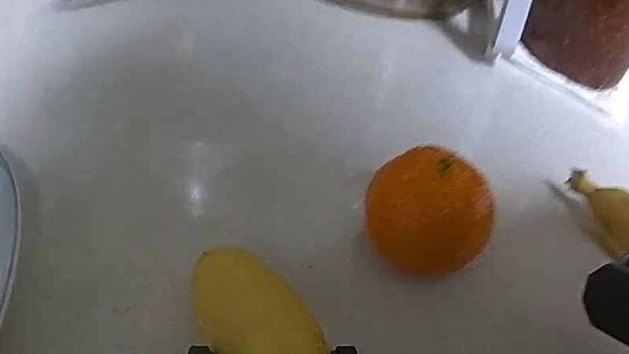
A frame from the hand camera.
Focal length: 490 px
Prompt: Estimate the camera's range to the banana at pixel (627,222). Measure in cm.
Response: 17.1 cm or so.

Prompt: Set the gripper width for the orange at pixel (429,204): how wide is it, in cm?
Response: 4.6 cm or so.

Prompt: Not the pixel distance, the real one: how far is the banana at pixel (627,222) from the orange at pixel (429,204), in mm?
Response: I get 104 mm.

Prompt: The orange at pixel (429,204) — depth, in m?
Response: Maybe 0.155 m.

